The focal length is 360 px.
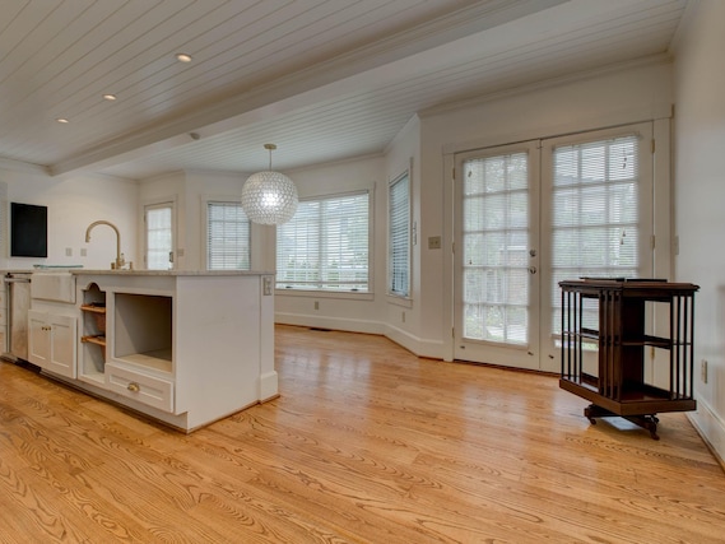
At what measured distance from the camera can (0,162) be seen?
481 cm

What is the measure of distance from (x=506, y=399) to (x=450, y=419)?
60 centimetres

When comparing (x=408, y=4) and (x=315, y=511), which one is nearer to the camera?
(x=315, y=511)

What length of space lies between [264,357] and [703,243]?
2775mm

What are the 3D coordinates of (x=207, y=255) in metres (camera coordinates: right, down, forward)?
(-2.54, -0.27, 5.82)

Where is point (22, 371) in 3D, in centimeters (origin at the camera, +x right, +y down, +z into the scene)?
(-304, 89, 315)

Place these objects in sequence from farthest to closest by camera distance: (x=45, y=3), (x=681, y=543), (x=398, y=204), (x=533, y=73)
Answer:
(x=398, y=204)
(x=533, y=73)
(x=45, y=3)
(x=681, y=543)

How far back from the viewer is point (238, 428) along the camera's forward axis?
2084 mm

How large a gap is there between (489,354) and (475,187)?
160 cm

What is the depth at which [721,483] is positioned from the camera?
1.62m

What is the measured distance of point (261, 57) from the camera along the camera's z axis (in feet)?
8.63

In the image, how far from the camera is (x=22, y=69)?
108 inches

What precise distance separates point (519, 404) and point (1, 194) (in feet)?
22.2

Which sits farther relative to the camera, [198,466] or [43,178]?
[43,178]

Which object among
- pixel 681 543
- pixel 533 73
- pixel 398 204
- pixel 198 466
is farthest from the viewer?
pixel 398 204

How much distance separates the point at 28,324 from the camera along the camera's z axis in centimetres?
307

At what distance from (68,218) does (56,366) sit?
389 centimetres

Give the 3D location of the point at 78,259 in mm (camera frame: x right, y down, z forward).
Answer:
(-4476, -198, 5574)

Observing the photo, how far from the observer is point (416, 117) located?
382 centimetres

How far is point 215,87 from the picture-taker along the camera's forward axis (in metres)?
3.08

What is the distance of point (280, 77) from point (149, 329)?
2.19 meters

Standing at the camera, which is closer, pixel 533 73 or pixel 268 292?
pixel 268 292

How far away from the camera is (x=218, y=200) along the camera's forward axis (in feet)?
19.2
